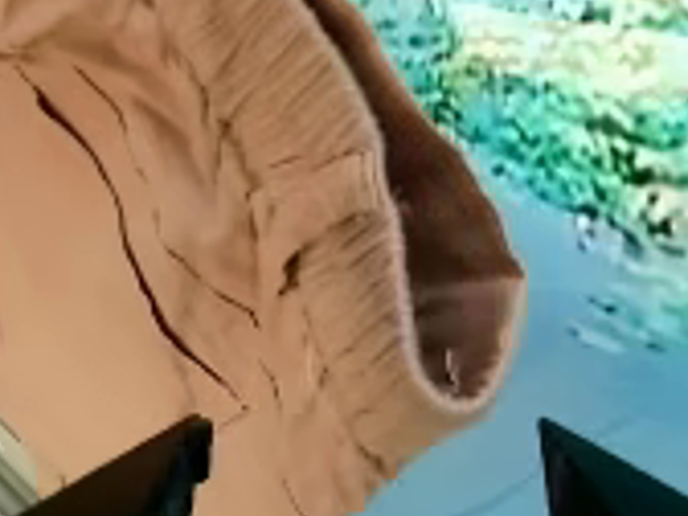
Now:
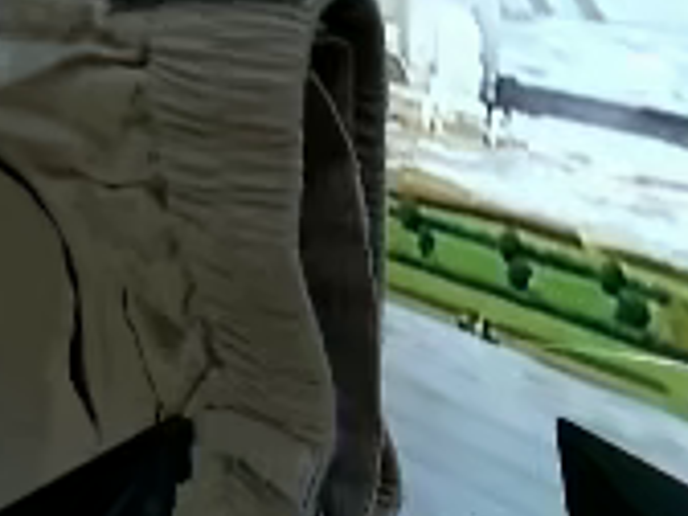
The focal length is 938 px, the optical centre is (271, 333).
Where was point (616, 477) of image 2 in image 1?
on the gripper
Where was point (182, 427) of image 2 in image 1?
on the gripper
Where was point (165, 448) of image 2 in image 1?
on the gripper
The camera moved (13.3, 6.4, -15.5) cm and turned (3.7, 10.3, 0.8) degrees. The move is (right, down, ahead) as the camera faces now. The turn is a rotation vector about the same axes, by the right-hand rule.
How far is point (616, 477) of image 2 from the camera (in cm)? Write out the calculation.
Same point in image 1: it moves with the camera, so can't triangulate
Depth by eye ≈ 13.6 cm
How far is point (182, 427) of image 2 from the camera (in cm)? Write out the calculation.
Same point in image 1: it moves with the camera, so can't triangulate
Depth by eye ≈ 16.1 cm
